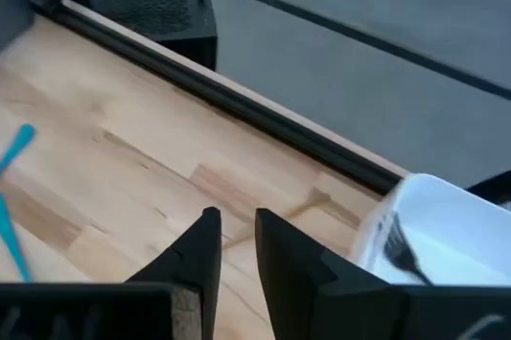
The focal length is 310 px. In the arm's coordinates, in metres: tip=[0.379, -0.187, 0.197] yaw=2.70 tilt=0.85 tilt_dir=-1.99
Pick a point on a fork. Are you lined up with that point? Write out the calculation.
Fork: at (397, 248)
Going straight down, the gripper lands at: (227, 292)
Error right in the picture ≈ 0.160 m
Error up in the picture ≈ 0.038 m
Picture right, in the arm's axes = (cos(yaw), sin(yaw)) = (cos(2.70), sin(2.70)) = (-0.904, 0.427)
Picture up, in the arm's axes = (-sin(yaw), cos(yaw)) = (-0.427, -0.904)
Move = error right · picture right + error up · picture up = 0.160 · (-0.904, 0.427) + 0.038 · (-0.427, -0.904) = (-0.161, 0.034) m
New position = tip + move = (0.379, -0.187) + (-0.161, 0.034) = (0.218, -0.153) m
Distance to move = √((-0.161)² + 0.034²) = 0.165 m
Lined up (within 0.02 m)? 0.165 ≥ 0.02, so no
